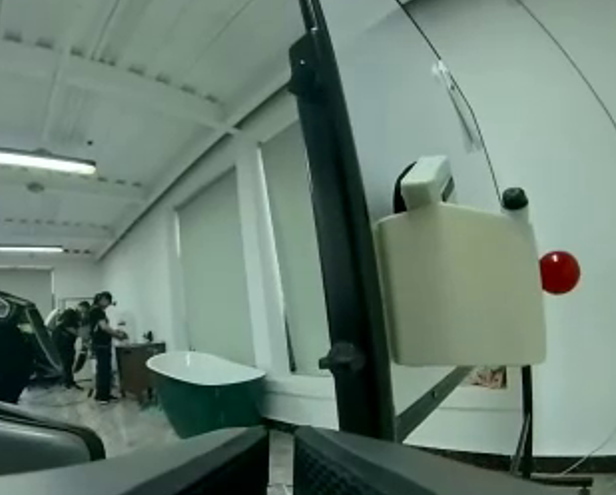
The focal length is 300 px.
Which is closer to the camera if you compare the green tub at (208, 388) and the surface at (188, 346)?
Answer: green tub at (208, 388)
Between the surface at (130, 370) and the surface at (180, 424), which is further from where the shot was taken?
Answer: surface at (130, 370)
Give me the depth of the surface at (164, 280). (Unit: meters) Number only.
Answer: 3.32
